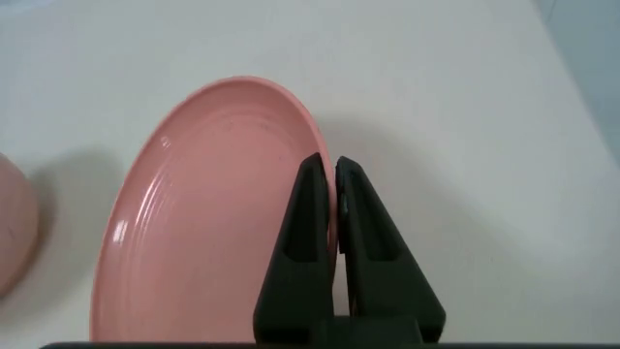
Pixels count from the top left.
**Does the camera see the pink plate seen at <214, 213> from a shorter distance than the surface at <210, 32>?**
Yes

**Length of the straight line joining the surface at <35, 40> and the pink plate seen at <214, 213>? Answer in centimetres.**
53 centimetres

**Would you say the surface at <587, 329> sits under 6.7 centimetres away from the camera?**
No

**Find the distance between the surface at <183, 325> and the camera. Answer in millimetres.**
149 millimetres

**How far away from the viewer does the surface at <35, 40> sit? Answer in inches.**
19 inches

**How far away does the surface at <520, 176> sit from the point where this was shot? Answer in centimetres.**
15 centimetres

